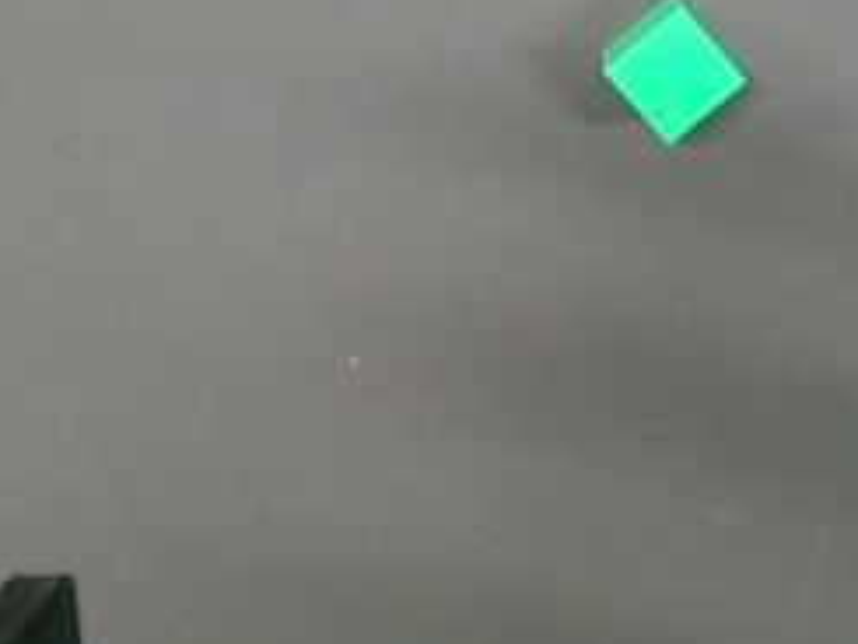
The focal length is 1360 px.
(1) the green block, width
In meters, please.
Solution: 0.038 m
